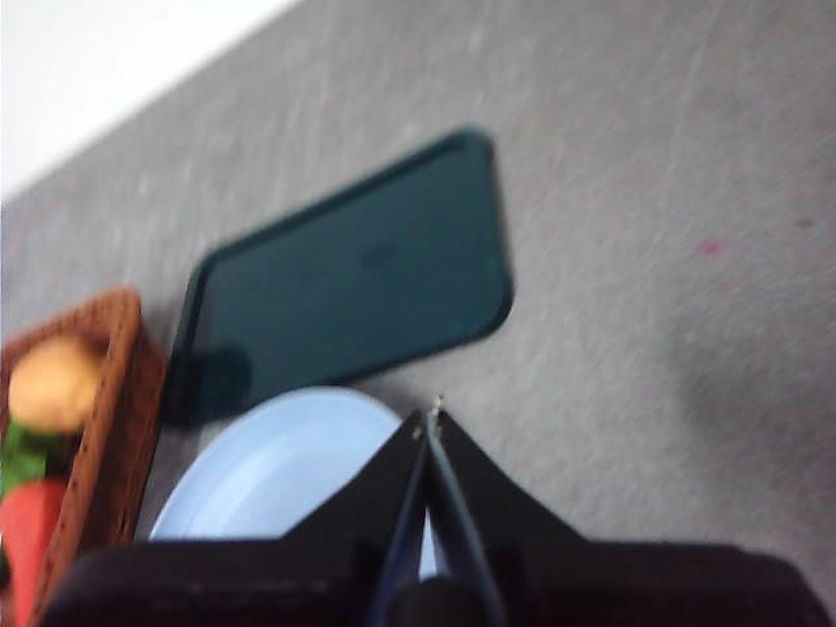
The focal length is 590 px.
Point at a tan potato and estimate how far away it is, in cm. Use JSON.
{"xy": [54, 384], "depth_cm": 39.0}
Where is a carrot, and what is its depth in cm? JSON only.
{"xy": [30, 508], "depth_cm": 37.2}
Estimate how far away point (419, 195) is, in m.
0.385
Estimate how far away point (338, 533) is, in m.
0.080
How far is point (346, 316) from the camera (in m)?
0.365
